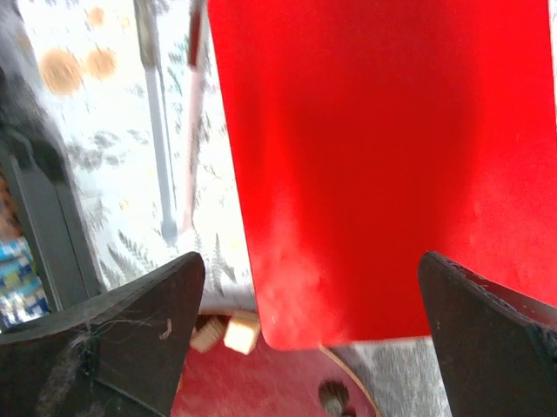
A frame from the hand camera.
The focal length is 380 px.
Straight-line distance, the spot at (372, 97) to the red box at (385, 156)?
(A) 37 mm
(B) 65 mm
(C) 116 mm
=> (A) 37 mm
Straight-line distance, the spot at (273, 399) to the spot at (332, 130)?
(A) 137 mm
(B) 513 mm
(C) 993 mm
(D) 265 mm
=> (D) 265 mm
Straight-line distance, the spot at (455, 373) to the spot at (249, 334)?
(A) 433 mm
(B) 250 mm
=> (B) 250 mm
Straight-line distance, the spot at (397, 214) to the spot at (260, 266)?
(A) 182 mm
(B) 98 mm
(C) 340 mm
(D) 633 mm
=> (B) 98 mm
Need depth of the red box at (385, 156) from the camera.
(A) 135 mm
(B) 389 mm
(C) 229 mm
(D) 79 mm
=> (C) 229 mm
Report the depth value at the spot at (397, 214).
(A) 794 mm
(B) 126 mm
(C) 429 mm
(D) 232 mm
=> (D) 232 mm
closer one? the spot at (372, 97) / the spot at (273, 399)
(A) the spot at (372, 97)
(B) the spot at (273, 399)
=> (A) the spot at (372, 97)
